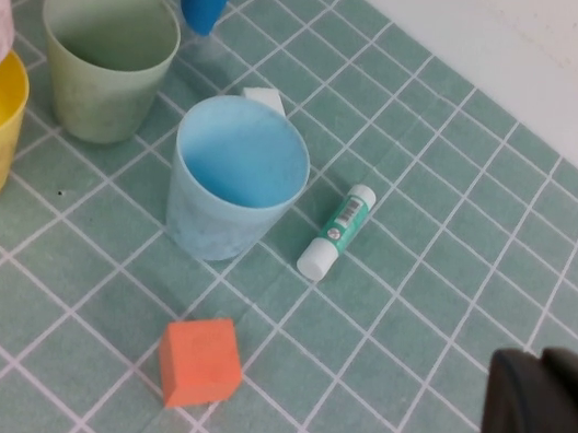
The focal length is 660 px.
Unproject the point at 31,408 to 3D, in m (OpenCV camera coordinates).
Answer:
(-0.134, 0.100, 0.342)

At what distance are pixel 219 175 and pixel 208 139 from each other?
3.5cm

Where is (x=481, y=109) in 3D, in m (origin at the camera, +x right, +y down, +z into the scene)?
(0.170, -0.095, 0.595)

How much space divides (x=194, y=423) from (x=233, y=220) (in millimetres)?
116

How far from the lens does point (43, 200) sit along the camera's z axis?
40.1 cm

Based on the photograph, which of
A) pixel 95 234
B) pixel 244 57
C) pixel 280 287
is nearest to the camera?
pixel 95 234

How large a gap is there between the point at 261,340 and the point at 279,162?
110 mm

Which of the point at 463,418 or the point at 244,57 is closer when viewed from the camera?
the point at 463,418

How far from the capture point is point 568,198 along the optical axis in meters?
0.58

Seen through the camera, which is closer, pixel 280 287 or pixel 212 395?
pixel 212 395

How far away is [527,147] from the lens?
0.59 meters

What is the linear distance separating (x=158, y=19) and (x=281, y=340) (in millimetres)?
214

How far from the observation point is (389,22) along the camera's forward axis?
0.61 metres

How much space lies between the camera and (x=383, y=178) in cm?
51.2

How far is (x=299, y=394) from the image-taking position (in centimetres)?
39.9

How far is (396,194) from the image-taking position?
510 millimetres

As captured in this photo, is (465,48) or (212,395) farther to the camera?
(465,48)

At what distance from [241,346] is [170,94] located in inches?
7.60

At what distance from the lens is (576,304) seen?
0.52 metres

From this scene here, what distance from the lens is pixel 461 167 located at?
54.9 cm

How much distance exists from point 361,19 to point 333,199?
20.6 cm

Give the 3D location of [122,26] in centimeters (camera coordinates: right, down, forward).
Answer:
(-10.7, -12.2, 42.2)

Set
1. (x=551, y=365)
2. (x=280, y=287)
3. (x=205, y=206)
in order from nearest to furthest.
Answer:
1. (x=551, y=365)
2. (x=205, y=206)
3. (x=280, y=287)
